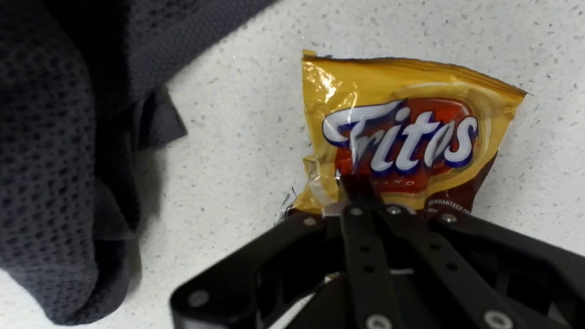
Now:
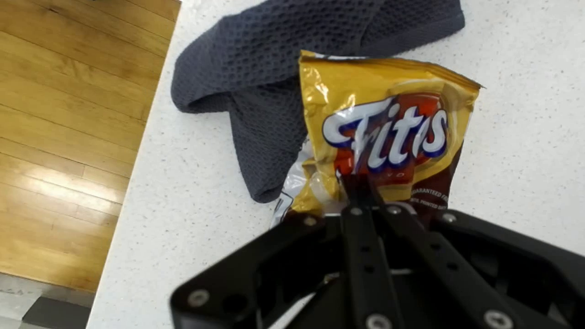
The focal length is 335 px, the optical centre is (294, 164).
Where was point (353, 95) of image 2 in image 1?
moved
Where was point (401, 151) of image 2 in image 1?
moved
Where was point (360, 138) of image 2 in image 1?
moved
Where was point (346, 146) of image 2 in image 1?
moved
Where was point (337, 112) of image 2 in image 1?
moved
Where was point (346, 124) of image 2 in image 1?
moved
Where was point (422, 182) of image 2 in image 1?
moved
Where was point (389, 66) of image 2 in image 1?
moved
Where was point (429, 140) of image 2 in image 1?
moved
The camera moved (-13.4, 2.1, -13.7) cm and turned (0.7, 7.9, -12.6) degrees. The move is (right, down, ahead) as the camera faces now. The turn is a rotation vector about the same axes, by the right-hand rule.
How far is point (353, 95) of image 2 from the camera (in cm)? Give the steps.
In image 1: it moved, so can't triangulate
Estimated depth ≈ 14.7 cm
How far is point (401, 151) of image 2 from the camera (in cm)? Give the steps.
In image 1: it moved, so can't triangulate
Estimated depth ≈ 16.0 cm
